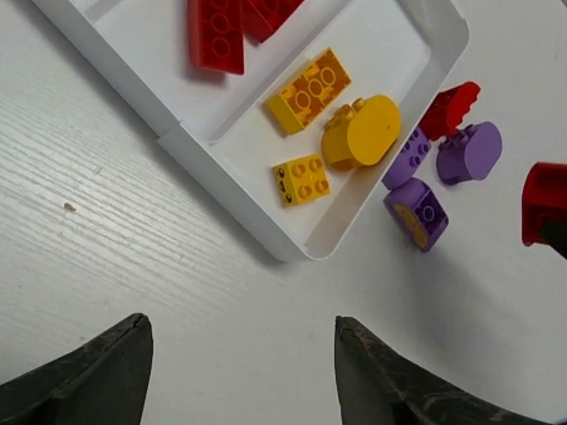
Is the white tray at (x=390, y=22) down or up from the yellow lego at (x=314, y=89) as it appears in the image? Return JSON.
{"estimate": "up"}
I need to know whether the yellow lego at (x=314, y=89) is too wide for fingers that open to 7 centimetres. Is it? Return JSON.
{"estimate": false}
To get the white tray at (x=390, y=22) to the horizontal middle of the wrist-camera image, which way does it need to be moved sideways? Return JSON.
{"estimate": "left"}
